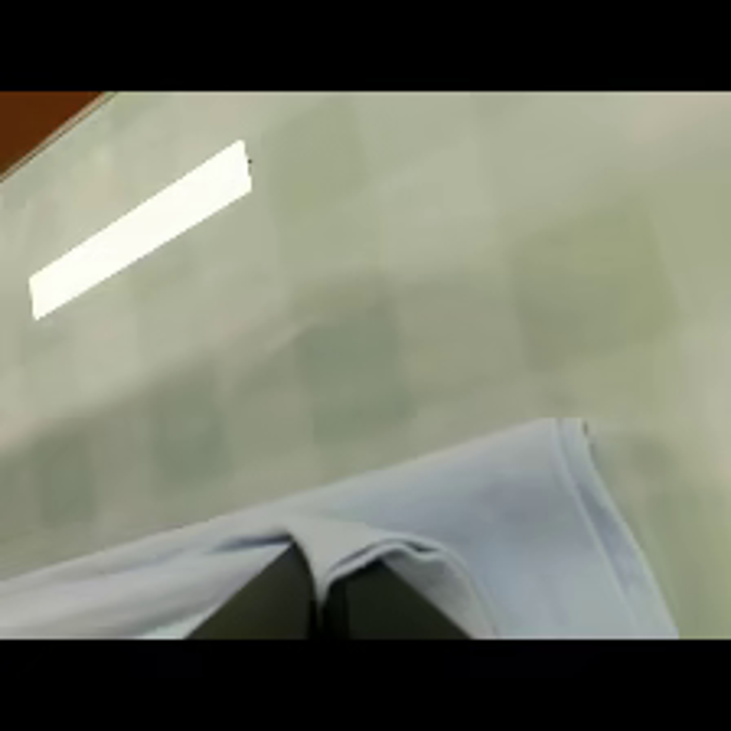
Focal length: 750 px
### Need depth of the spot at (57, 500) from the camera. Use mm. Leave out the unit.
321

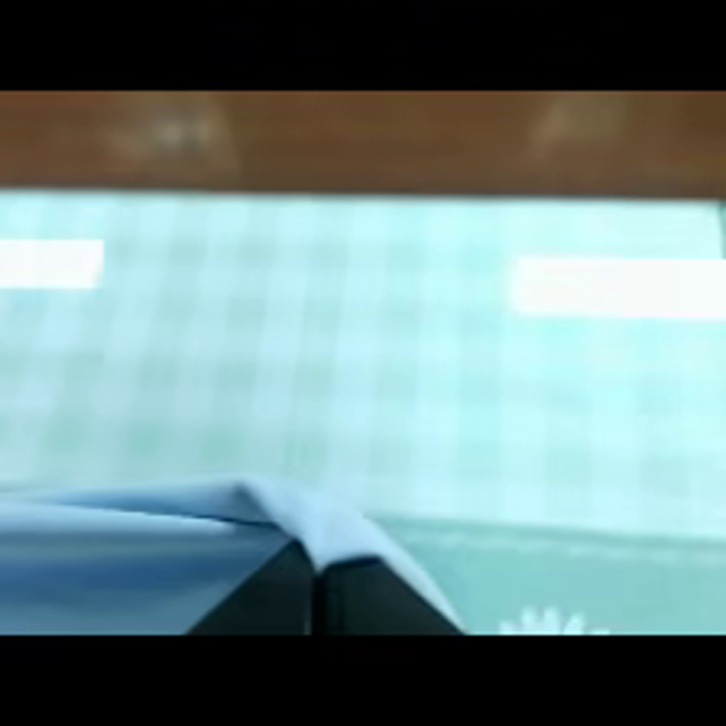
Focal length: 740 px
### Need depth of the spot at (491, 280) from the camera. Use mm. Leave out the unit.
729

